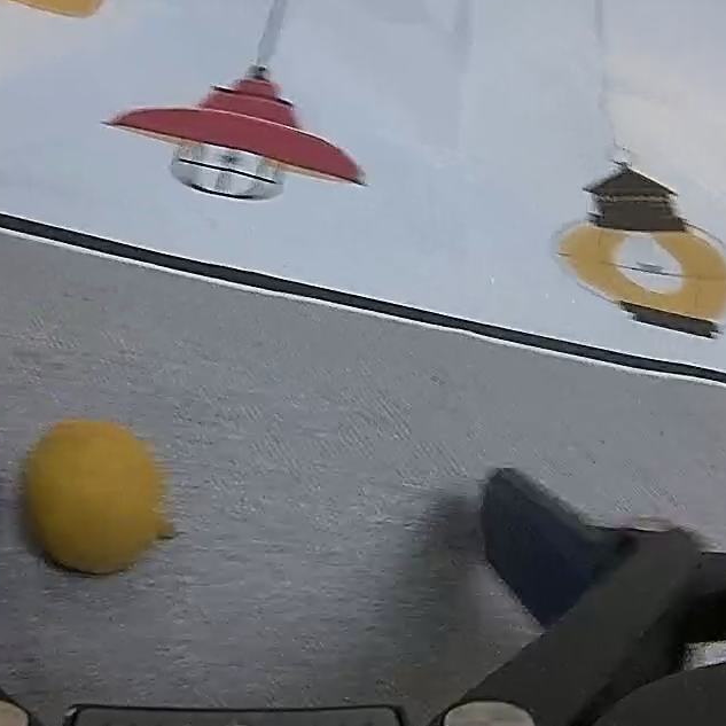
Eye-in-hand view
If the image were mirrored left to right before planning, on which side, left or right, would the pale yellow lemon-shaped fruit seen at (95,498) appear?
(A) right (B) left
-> (A) right
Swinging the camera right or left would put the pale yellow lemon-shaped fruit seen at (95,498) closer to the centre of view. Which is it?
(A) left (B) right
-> (A) left
